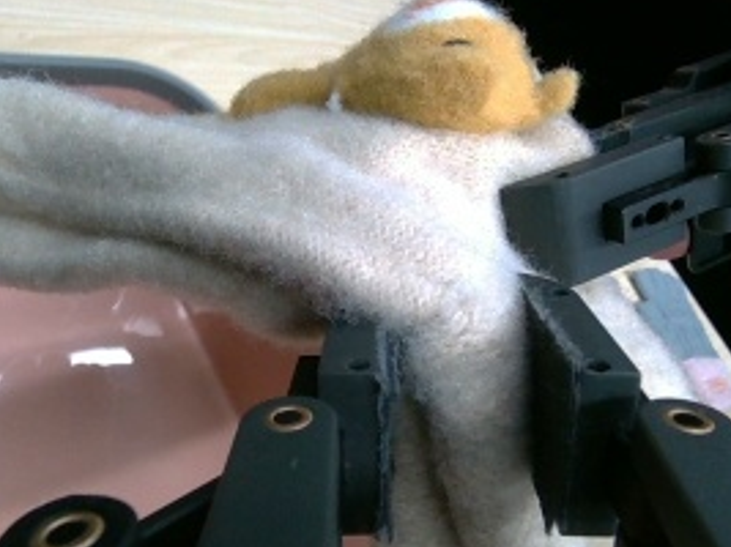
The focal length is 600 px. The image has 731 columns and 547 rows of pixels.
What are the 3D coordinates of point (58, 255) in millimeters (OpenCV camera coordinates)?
(-49, -3, 98)

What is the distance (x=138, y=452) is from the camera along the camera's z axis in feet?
0.83

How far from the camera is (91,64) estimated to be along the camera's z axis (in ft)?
0.75

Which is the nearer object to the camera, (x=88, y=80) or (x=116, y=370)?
(x=88, y=80)

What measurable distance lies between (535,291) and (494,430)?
0.02m

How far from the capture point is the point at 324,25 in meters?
0.50

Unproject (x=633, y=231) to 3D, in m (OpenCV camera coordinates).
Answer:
(0.057, -0.009, 0.122)

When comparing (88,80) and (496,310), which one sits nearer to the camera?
(496,310)

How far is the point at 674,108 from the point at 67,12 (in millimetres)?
343

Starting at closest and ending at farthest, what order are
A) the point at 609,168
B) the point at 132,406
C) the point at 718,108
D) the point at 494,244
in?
the point at 494,244 → the point at 609,168 → the point at 718,108 → the point at 132,406

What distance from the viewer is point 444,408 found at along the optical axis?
0.08m

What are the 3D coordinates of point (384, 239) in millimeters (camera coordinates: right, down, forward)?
(3, -5, 82)

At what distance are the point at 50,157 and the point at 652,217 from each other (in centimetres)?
11.5

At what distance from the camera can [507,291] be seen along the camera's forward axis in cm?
9.0

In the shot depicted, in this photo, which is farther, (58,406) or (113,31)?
(113,31)

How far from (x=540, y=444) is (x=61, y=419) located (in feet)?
0.73

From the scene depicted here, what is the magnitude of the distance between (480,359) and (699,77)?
140 millimetres

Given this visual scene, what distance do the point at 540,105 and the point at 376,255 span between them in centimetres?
8.0

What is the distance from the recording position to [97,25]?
365mm

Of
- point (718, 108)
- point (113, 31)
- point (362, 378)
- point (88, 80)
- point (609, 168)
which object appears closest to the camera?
point (362, 378)

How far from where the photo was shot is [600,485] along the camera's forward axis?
0.235 feet

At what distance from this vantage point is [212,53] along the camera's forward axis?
0.41m

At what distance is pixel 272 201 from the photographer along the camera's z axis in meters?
0.08
